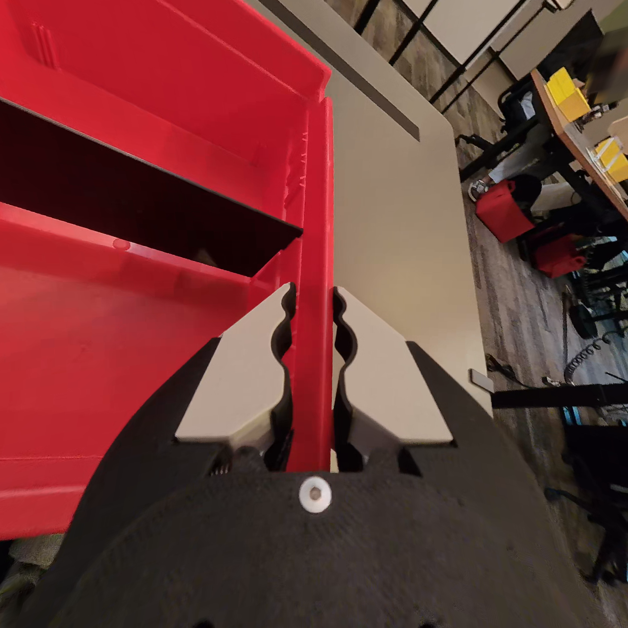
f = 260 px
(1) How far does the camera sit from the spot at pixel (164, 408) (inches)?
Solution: Approximately 2.7 in
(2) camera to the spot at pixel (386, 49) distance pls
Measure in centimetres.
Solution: Approximately 255.7 cm
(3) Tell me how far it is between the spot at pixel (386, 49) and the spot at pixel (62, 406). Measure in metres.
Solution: Approximately 3.659 m
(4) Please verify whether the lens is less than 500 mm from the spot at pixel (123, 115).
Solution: Yep
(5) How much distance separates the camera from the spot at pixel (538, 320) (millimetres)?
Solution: Approximately 2324 mm
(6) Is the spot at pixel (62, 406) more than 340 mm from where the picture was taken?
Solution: Nope
